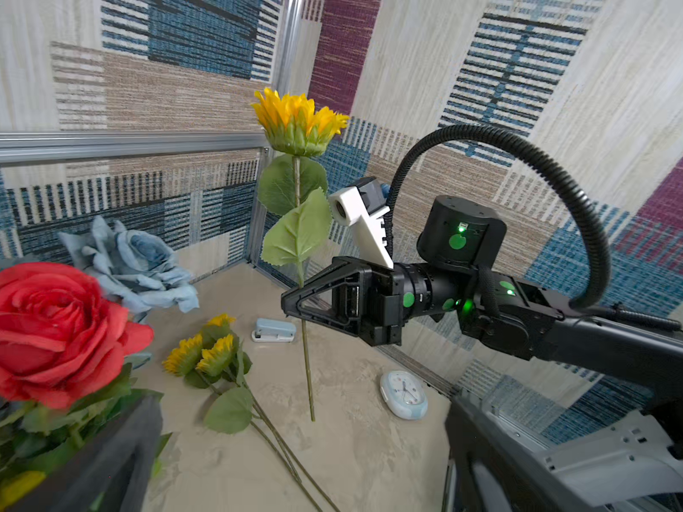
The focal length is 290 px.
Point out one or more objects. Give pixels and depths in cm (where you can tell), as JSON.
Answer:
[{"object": "stapler", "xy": [272, 330], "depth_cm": 67.9}, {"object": "yellow sunflower", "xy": [298, 117], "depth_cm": 21.4}, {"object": "small yellow tulip", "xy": [13, 487]}]

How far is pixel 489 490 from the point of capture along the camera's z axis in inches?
3.48

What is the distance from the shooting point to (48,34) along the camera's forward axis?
13.07 inches

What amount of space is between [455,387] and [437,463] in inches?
9.26

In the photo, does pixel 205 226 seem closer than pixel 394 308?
No

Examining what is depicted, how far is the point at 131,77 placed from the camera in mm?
440

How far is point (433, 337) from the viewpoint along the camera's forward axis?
2.559 ft

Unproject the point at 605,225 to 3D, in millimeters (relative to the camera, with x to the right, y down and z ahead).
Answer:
(469, -52, 567)

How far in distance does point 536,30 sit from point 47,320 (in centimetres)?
71.3

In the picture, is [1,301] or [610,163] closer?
[1,301]

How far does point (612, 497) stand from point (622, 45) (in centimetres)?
58.4

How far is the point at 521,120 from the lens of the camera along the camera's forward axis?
55.6 centimetres

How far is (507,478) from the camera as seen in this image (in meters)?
0.079

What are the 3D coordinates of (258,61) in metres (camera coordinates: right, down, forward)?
(-0.202, -0.438, 0.659)

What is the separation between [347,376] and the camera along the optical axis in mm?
695

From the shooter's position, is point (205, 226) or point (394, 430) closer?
point (394, 430)

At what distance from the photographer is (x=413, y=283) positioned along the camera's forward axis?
0.964ft

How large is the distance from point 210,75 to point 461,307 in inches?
24.47
